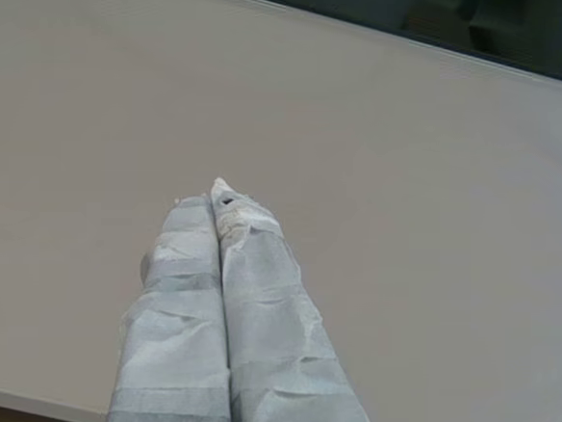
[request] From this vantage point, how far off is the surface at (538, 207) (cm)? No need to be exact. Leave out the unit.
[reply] 34
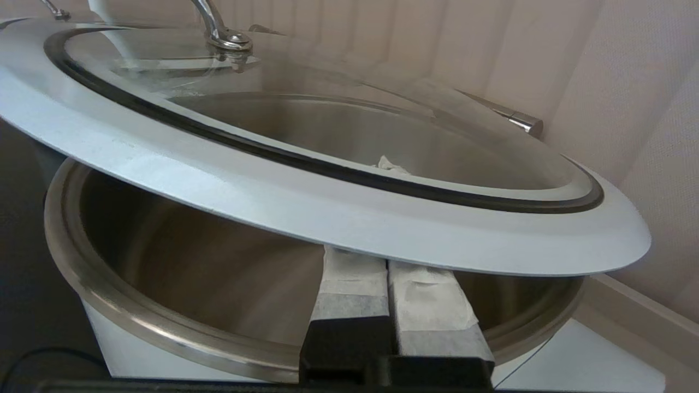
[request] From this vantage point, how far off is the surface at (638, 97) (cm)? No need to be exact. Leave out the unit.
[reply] 28
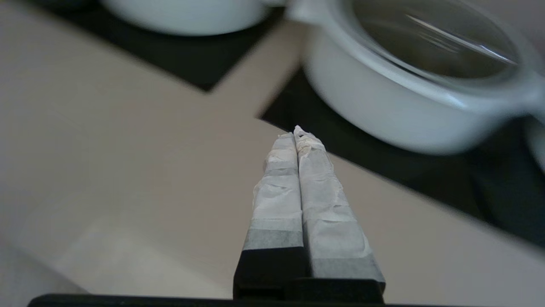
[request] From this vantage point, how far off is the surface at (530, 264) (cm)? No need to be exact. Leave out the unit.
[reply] 32
